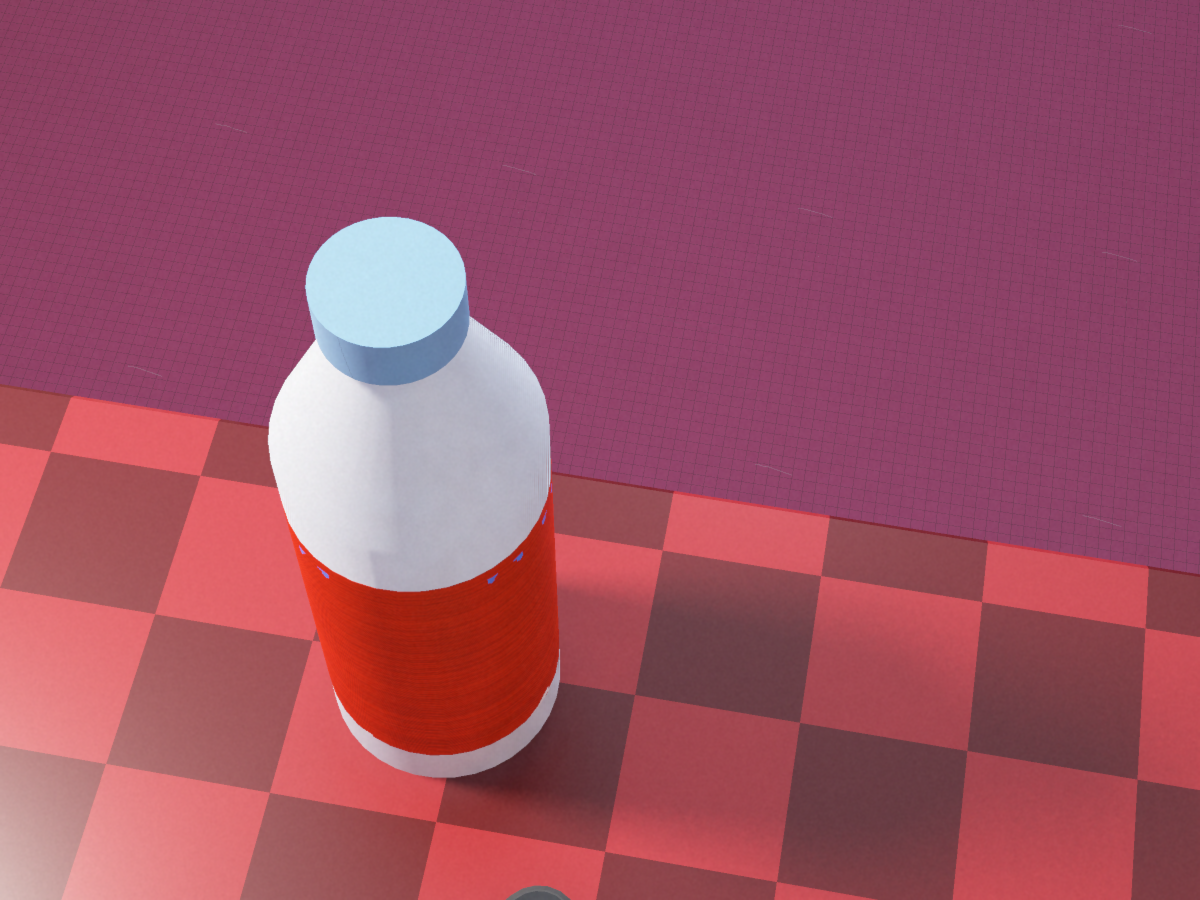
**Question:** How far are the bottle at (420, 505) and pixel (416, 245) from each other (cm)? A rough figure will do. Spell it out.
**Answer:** Five centimetres

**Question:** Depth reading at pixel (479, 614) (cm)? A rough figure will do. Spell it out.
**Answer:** Forty-five centimetres

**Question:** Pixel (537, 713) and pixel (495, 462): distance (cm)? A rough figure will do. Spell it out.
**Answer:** Twelve centimetres

